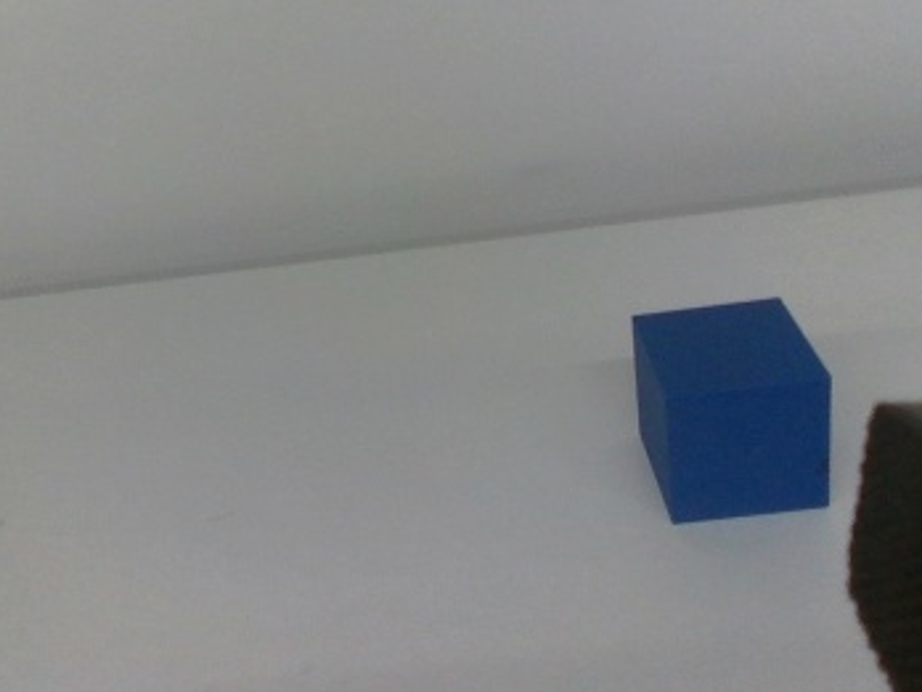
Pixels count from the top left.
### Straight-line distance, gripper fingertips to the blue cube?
277 millimeters

